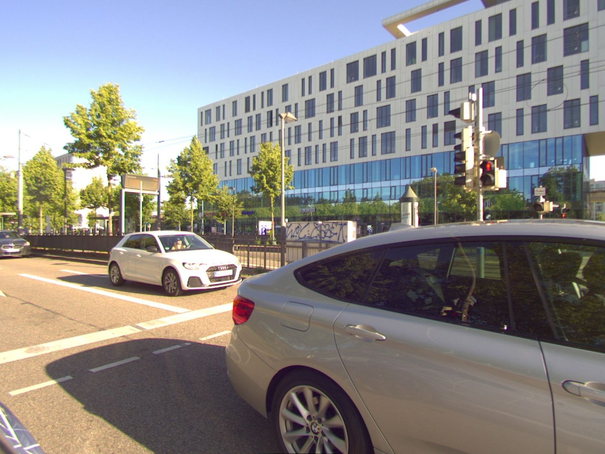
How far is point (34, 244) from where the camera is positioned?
23478 millimetres

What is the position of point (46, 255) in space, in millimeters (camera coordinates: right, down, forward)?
(-14678, 1597, 21548)

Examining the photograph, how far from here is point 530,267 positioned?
184 centimetres

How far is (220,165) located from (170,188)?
123ft

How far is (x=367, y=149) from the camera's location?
50.4 m

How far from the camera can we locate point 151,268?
8771 millimetres

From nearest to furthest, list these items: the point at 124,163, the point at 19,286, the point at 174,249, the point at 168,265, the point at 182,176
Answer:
the point at 168,265 < the point at 174,249 < the point at 19,286 < the point at 124,163 < the point at 182,176

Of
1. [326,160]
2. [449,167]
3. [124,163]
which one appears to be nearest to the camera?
[124,163]

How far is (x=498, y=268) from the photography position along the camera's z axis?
1.75m

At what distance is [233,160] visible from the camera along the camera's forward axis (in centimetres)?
6751

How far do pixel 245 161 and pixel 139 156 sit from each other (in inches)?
1895

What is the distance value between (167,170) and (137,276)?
26.0 meters

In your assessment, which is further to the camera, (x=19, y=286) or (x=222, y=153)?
(x=222, y=153)

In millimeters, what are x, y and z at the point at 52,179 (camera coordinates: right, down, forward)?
(-16065, -3003, 24147)

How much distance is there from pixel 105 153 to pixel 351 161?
38201mm

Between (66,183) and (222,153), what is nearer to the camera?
(66,183)

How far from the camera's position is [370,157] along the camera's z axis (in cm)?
5007

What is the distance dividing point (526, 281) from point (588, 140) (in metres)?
45.7

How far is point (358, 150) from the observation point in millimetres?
51527

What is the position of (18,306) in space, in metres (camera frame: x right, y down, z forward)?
(-5.79, 1.57, 7.66)

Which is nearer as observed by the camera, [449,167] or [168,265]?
[168,265]

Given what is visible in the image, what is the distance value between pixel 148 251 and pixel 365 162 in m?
44.4

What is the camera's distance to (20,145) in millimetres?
28018
